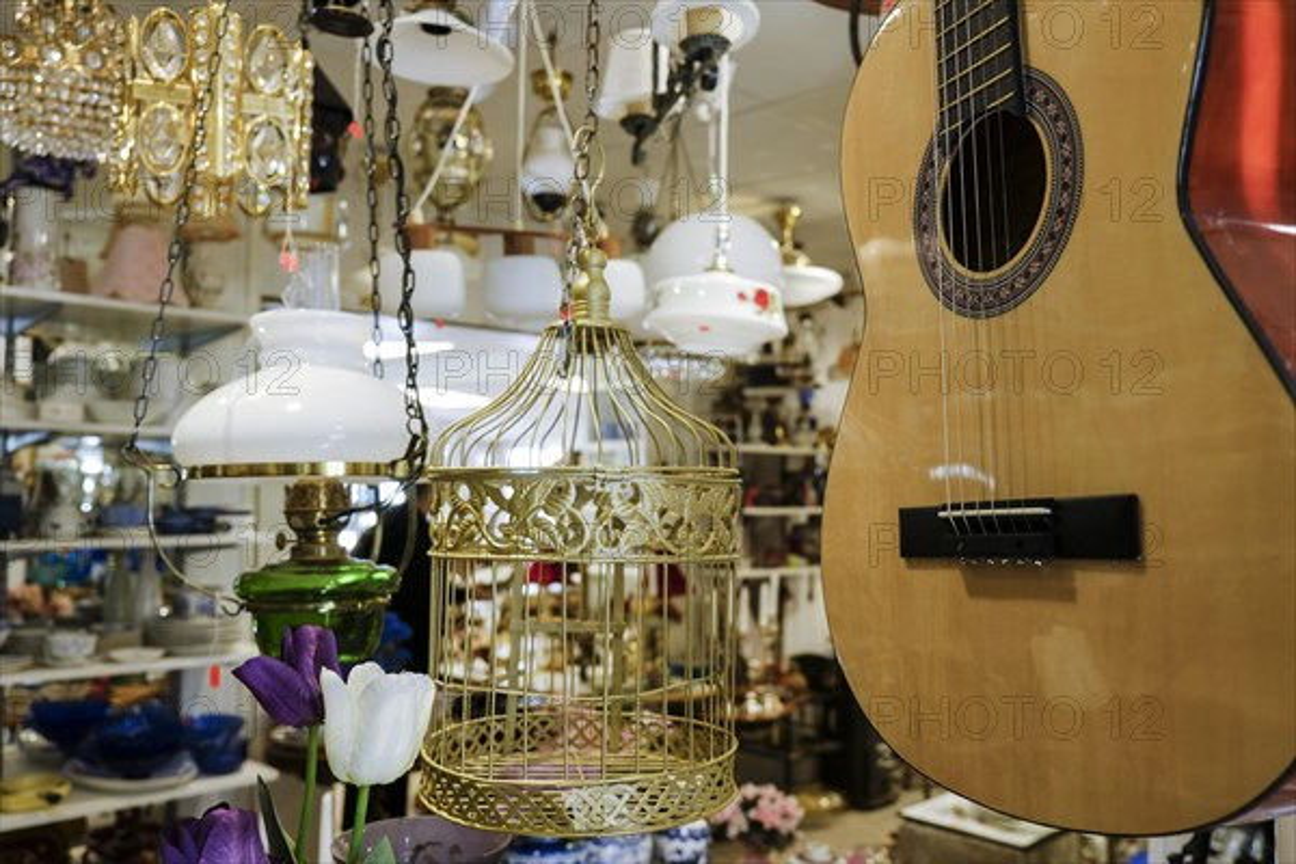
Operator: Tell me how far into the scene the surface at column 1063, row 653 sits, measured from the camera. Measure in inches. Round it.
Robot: 45
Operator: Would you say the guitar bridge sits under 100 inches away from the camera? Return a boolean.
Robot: True
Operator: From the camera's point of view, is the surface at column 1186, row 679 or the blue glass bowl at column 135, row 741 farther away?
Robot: blue glass bowl at column 135, row 741
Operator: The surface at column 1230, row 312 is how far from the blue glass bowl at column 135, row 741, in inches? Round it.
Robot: 78
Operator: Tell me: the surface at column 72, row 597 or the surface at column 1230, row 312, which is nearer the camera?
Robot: surface at column 1230, row 312
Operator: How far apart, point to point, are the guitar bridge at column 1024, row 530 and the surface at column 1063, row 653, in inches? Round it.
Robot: 4
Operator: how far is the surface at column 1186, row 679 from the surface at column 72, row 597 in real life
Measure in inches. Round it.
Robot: 93
